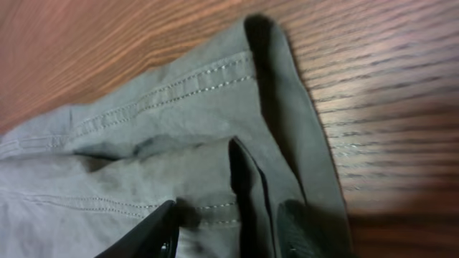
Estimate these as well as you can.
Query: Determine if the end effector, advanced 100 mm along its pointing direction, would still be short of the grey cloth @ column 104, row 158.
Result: No
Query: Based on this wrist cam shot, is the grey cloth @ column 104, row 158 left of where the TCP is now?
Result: Yes
